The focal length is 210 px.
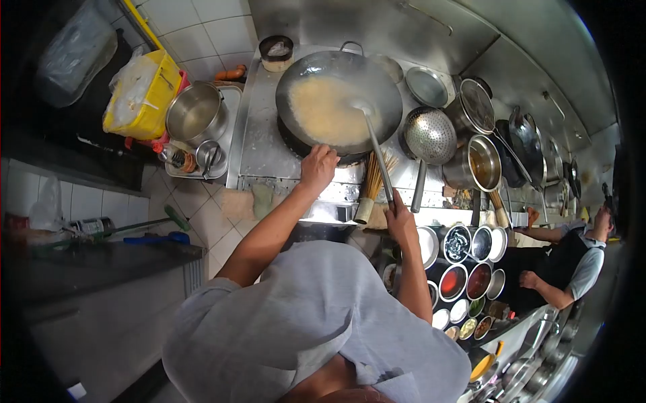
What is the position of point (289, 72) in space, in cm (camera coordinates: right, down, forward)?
(-9.0, -43.4, 66.2)

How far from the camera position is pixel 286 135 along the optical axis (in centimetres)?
80.5

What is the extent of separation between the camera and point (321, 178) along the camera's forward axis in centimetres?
49.3

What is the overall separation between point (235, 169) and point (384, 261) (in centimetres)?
91.1

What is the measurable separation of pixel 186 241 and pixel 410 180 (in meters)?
1.60

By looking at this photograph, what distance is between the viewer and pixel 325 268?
346mm

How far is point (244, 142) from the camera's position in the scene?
0.79 m

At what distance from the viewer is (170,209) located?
140.6cm

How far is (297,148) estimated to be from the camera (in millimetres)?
797

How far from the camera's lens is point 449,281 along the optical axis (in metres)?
0.62

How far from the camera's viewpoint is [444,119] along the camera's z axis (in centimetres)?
72.2

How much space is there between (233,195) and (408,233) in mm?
603

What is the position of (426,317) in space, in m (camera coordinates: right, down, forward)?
(0.269, 0.302, 0.372)

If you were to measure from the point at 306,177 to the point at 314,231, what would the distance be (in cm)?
94.3

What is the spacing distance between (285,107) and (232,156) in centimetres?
29.7

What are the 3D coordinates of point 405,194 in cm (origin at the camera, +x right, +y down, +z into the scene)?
(37.8, 1.3, 80.0)

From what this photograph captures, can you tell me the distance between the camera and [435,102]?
83.2 centimetres

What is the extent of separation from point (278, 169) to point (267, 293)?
0.59 m
